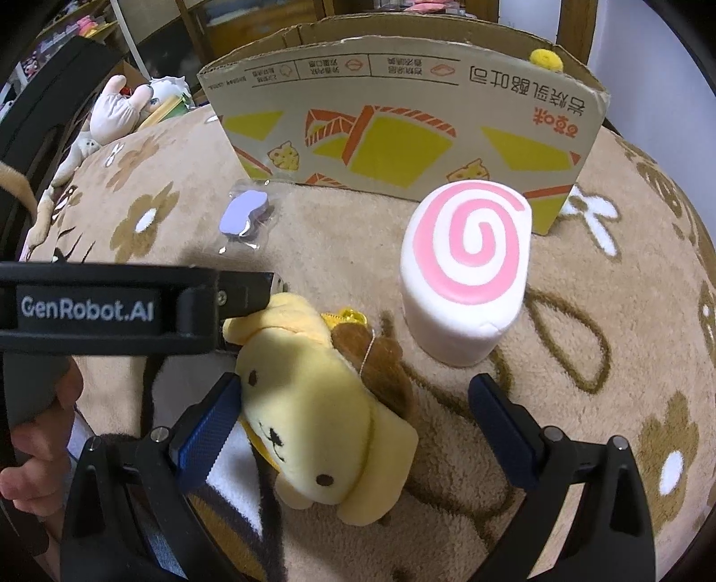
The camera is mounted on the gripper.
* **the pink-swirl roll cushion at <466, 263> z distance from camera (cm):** 10
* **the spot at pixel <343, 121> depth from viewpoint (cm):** 14
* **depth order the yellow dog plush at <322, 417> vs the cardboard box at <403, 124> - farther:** cardboard box
